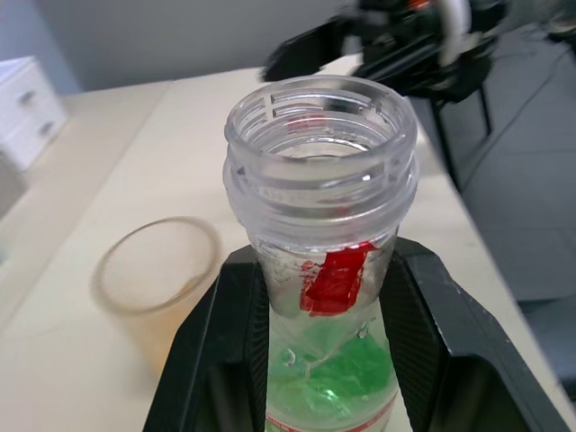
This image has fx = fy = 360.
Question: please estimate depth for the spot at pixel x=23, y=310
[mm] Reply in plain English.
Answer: The spot at pixel x=23, y=310 lies at roughly 300 mm from the camera.

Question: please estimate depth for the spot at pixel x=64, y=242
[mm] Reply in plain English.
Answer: The spot at pixel x=64, y=242 lies at roughly 362 mm from the camera.

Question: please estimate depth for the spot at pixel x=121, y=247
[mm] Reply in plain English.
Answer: The spot at pixel x=121, y=247 lies at roughly 196 mm from the camera.

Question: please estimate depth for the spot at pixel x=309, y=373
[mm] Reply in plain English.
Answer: The spot at pixel x=309, y=373 lies at roughly 96 mm from the camera.

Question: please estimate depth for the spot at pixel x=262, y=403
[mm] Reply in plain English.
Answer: The spot at pixel x=262, y=403 lies at roughly 68 mm from the camera.

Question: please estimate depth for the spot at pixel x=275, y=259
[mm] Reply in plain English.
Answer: The spot at pixel x=275, y=259 lies at roughly 69 mm from the camera.

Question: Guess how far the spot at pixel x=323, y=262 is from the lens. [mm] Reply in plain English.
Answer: In this image, the depth of the spot at pixel x=323, y=262 is roughly 66 mm.

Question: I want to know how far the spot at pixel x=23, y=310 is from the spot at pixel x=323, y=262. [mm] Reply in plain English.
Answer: The distance separating the spot at pixel x=23, y=310 and the spot at pixel x=323, y=262 is roughly 339 mm.

